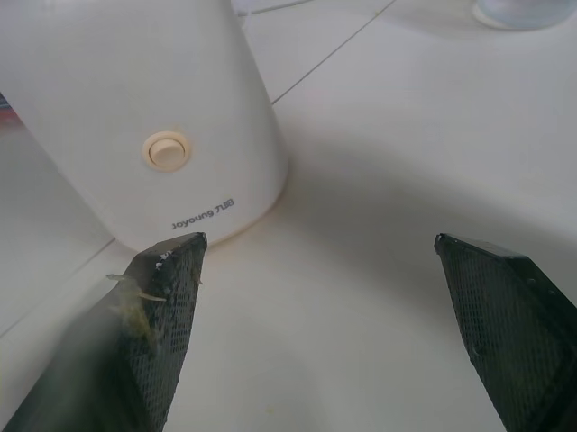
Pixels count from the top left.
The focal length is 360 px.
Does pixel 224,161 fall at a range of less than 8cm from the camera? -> No
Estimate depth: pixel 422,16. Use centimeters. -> 37.2cm.
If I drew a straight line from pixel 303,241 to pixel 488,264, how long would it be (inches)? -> Straight line: 6.0in.
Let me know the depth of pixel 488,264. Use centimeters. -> Its depth is about 7.5cm.
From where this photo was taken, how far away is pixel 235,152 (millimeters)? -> It's roughly 199mm from the lens.
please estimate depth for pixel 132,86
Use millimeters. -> That's 152mm.
